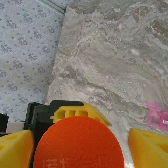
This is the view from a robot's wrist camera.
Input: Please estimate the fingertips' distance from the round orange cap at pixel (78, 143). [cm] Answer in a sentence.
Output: The gap between the jaw tips and the round orange cap at pixel (78, 143) is about 1.2 cm.
